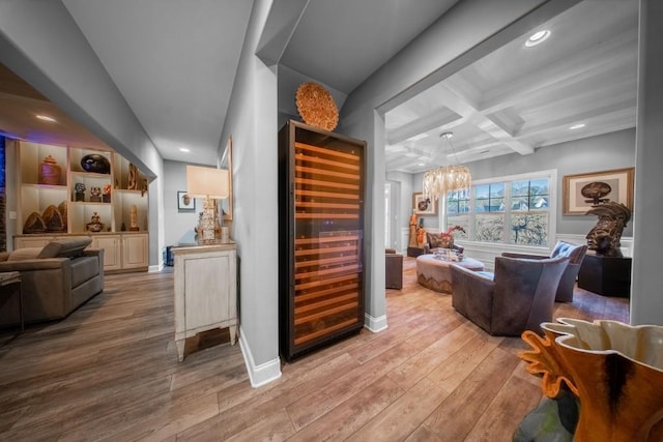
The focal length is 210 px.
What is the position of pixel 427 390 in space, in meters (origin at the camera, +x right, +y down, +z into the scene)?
(0.67, 1.18, 1.44)

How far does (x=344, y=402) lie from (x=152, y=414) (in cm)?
118

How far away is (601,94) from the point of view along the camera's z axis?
2572 mm

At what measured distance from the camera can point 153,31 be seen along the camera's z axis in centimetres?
172

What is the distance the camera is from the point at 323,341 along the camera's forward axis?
1.86 m

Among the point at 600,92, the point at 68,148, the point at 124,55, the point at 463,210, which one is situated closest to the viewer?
the point at 124,55

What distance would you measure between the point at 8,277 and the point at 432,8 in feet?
14.2

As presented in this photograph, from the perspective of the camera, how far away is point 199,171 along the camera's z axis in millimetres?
2193

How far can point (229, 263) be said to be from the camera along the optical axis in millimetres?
1899

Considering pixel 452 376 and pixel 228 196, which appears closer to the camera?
pixel 452 376

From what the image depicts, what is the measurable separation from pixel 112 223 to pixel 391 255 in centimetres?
567

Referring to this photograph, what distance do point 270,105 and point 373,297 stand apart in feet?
6.55

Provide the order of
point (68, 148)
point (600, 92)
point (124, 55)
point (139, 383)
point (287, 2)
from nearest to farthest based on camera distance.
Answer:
1. point (287, 2)
2. point (139, 383)
3. point (124, 55)
4. point (600, 92)
5. point (68, 148)

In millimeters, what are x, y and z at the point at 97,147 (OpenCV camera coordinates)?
(-4584, -1443, 4066)

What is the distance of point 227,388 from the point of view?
57.5 inches

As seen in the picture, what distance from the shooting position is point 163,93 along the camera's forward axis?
2545 mm

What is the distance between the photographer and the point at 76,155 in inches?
163

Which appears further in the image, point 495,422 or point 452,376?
point 452,376

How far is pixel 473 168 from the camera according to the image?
531cm

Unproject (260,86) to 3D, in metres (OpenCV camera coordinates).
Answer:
(-0.50, -0.96, 1.47)

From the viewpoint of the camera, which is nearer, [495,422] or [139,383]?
[495,422]

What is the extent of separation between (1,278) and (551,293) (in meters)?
5.26

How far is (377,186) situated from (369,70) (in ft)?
3.91
